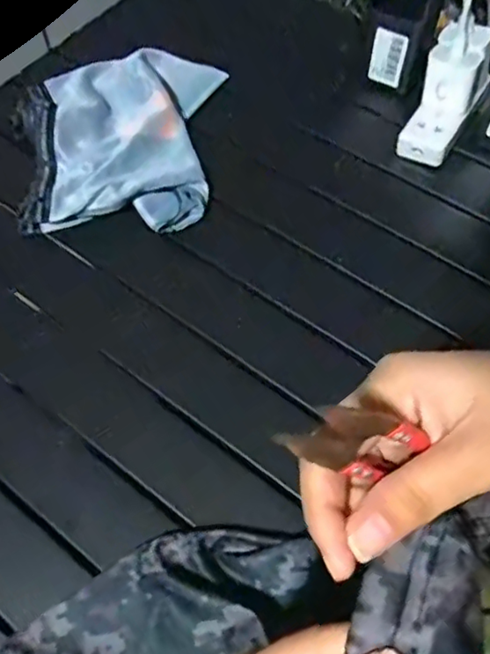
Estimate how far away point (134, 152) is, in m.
0.52
